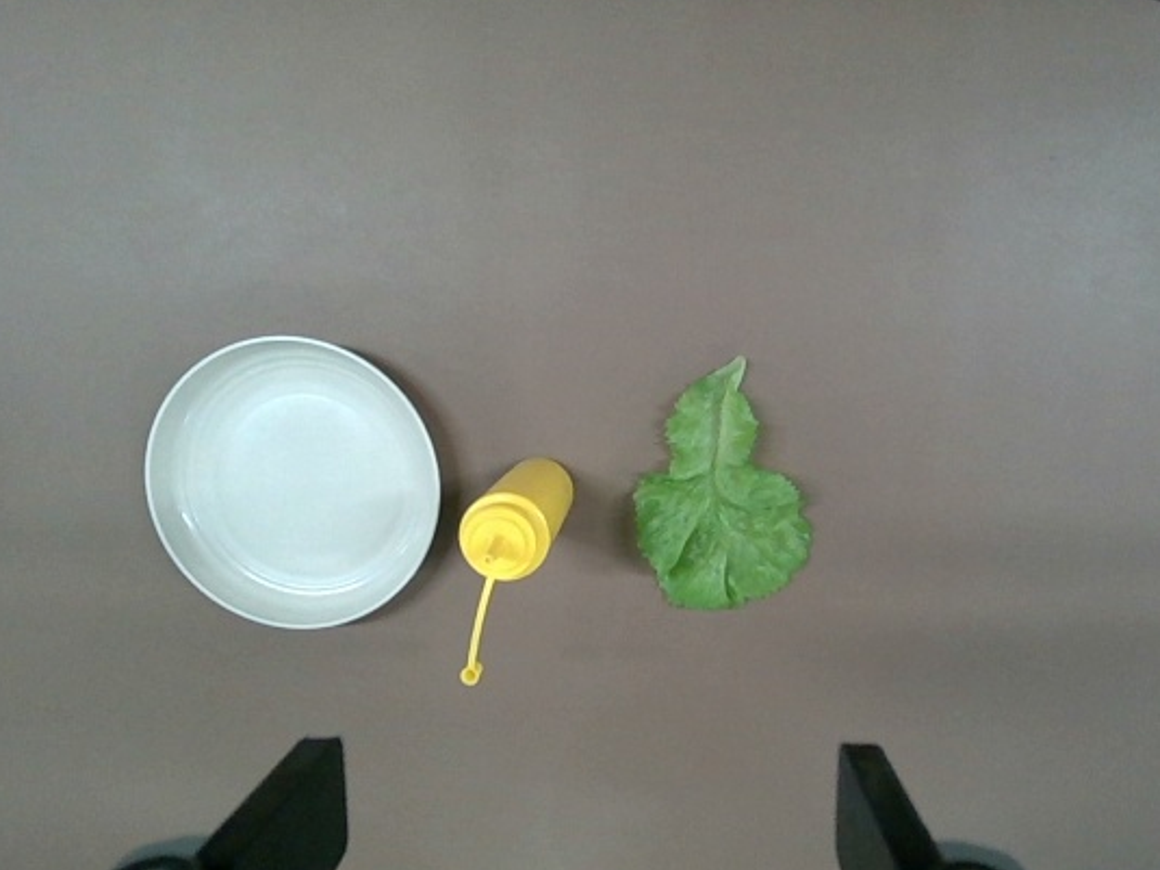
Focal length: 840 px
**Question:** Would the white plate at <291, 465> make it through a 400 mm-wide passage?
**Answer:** Yep.

